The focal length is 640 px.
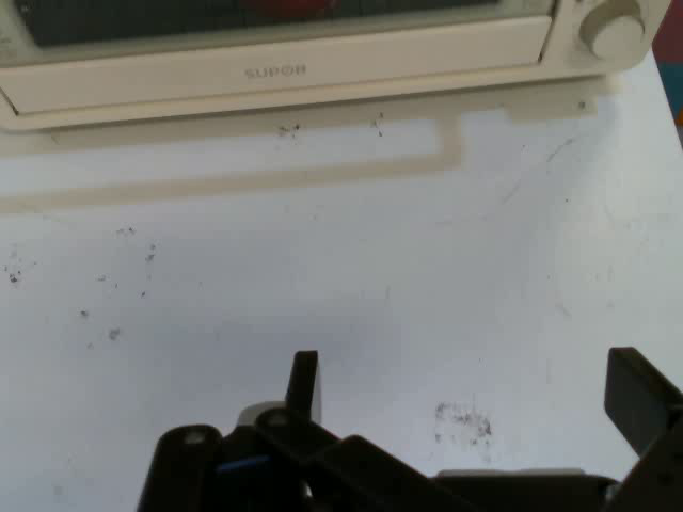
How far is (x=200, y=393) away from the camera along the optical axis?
42.9cm

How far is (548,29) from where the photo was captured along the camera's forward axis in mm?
448

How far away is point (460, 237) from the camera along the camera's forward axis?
47.0 cm

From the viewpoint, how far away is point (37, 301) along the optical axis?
462mm

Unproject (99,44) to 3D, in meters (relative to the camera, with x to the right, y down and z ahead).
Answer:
(-0.162, -0.141, 0.435)

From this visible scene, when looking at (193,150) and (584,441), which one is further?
(193,150)

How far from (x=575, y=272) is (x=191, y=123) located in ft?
1.035

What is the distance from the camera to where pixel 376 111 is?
0.520m

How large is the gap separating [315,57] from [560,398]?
0.283 metres

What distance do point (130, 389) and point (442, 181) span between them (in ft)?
0.878

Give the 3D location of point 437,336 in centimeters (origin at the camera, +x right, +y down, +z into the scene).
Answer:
(6.4, 5.6, 43.9)

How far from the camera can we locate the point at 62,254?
0.477m

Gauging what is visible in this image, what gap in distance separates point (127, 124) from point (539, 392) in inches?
14.63

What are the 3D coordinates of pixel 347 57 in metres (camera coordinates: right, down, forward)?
(0.004, -0.139, 0.454)

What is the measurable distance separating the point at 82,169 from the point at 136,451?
0.742ft

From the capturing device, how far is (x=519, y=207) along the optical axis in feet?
1.571

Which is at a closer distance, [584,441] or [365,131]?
[584,441]

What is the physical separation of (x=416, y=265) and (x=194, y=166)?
190 mm

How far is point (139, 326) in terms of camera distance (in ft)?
1.481

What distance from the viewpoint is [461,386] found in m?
0.424
